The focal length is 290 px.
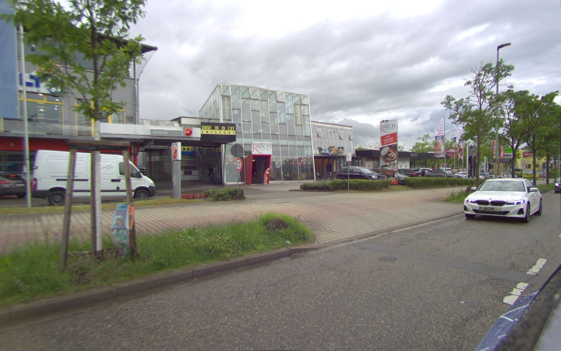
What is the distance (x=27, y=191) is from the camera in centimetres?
956

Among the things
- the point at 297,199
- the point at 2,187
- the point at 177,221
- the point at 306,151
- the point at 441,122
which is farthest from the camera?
the point at 306,151

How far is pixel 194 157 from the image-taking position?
126ft

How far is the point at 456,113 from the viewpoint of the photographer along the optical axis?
16882mm

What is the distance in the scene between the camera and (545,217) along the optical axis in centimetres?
1025

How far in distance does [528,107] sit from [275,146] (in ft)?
79.4

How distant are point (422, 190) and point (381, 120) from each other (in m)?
7.29

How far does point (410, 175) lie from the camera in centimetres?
2518

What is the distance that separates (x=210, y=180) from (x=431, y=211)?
81.2ft

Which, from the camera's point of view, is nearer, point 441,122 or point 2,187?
point 2,187

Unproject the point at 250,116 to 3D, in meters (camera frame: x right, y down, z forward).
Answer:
(-2.86, -5.95, 32.11)

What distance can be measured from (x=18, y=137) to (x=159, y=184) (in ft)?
42.3

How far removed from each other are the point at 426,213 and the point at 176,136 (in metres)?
19.6

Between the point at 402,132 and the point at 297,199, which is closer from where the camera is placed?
the point at 297,199

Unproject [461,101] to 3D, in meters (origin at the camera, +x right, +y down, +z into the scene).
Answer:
(11.49, -4.22, 18.01)

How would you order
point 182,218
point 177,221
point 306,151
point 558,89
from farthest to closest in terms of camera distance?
point 306,151
point 558,89
point 182,218
point 177,221

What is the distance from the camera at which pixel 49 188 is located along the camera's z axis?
13.0 metres

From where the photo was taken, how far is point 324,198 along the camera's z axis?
14.4 metres

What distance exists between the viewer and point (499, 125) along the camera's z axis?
66.5 ft

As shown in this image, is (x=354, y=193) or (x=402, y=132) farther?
(x=402, y=132)

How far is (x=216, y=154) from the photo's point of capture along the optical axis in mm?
32122

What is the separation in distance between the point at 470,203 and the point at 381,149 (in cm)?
1587

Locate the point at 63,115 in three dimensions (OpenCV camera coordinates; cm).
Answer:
(-1601, -411, 2174)
